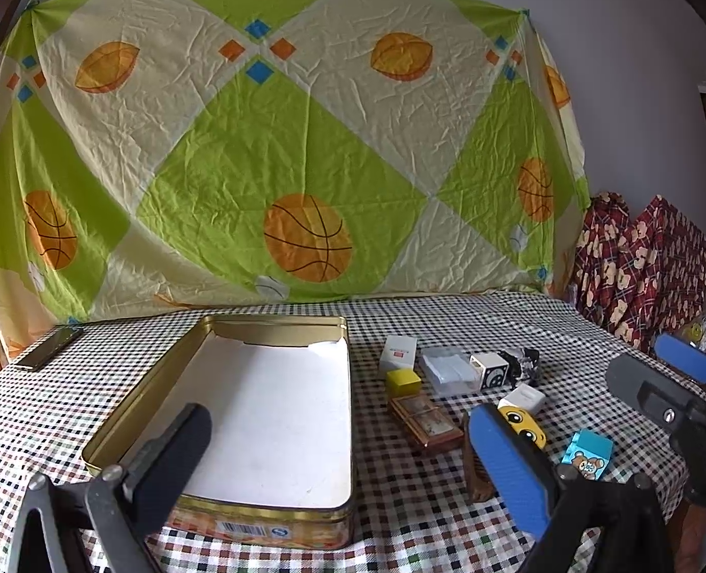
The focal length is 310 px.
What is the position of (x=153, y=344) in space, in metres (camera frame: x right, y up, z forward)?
(-0.310, -0.084, 0.409)

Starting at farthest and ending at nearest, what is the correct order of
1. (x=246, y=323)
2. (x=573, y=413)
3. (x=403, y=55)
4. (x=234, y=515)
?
(x=403, y=55) > (x=246, y=323) > (x=573, y=413) > (x=234, y=515)

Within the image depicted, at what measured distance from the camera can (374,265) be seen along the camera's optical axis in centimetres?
58.4

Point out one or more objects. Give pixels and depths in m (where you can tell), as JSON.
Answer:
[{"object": "dark phone", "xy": [50, 347]}, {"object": "open gold tin", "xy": [144, 400], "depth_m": 0.232}]

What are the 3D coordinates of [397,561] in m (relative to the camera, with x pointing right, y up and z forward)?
(0.031, -0.170, 0.137)

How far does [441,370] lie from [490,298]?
0.377 meters

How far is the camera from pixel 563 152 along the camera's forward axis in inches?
25.93

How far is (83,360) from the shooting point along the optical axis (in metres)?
0.335

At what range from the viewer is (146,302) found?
495mm

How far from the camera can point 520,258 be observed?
0.676 meters

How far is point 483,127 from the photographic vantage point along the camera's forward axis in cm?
57.0

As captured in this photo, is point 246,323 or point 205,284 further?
point 205,284

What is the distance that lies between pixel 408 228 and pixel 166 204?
0.439m

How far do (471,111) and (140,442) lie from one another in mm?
760

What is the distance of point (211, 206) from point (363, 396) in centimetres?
38.7

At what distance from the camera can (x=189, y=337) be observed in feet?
1.168

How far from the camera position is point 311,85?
462 mm
